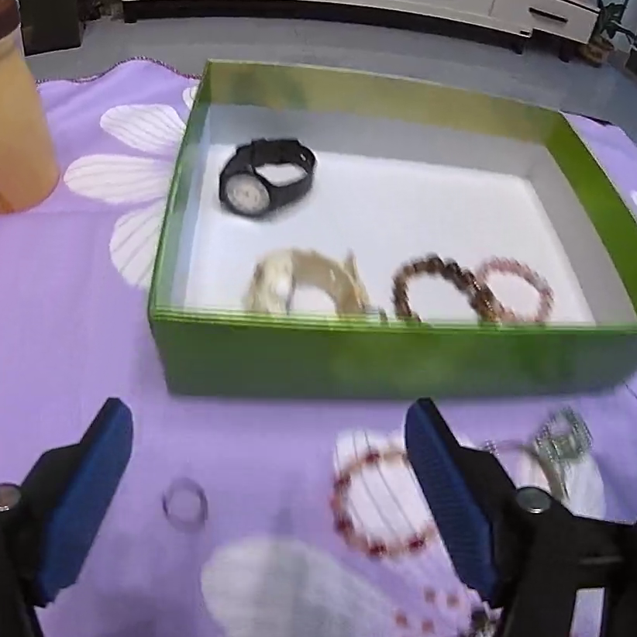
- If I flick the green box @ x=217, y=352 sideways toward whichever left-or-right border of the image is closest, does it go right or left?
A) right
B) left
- B) left
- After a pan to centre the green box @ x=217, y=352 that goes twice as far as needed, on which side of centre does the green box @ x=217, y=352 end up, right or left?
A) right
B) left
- A) right
